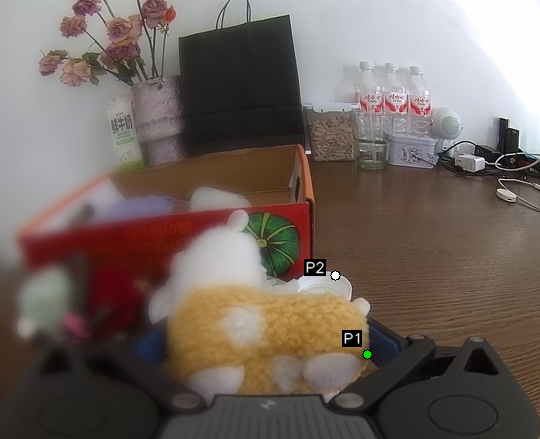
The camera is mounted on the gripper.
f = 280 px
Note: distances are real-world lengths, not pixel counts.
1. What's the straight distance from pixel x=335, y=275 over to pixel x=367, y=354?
Around 10 centimeters.
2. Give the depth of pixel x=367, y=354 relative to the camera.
Close to 11 centimeters.
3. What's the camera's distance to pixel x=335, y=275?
The depth is 20 centimeters.
